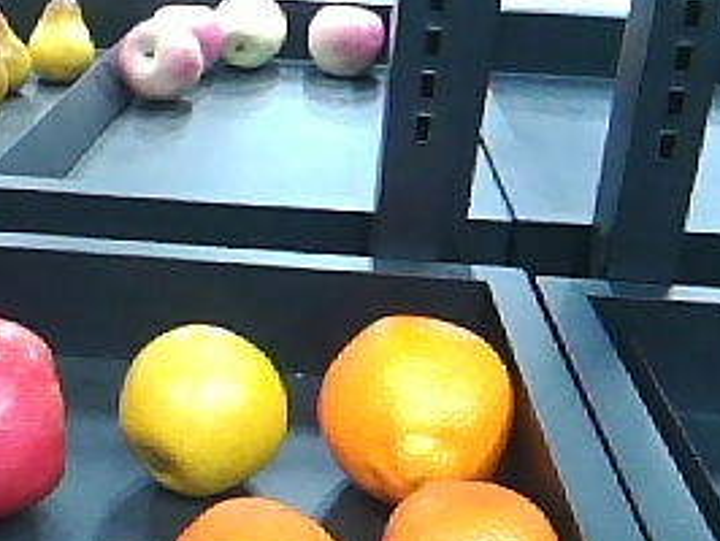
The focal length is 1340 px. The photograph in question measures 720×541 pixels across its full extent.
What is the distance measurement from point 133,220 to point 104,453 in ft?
0.742

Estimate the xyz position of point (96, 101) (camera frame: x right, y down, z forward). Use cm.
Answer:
(-24.4, -15.8, 124.8)

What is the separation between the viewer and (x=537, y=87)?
1490 millimetres

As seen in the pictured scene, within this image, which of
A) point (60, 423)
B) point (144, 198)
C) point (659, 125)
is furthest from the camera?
point (144, 198)

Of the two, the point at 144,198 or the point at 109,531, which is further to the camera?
the point at 144,198

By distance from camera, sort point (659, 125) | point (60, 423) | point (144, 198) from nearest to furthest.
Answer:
point (60, 423) < point (659, 125) < point (144, 198)

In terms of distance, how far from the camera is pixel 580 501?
56.7cm

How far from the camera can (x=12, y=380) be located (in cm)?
59.0

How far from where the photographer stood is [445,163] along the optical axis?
0.800 meters

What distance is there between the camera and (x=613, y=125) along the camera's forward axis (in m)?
0.832

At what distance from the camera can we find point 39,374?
602mm

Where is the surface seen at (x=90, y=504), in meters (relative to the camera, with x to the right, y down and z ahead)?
(-0.130, 0.115, 0.646)

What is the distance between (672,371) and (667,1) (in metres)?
0.206

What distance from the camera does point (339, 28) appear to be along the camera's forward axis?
4.771ft

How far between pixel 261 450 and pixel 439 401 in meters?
0.087

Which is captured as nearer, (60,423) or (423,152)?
(60,423)

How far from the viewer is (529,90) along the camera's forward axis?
4.837 feet

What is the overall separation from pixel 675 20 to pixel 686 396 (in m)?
0.211

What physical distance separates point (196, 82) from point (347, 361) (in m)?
0.717

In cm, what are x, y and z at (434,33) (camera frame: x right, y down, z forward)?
(4.1, -13.1, 77.0)

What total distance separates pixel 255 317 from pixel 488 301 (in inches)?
5.25

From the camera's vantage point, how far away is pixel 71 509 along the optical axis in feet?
2.105
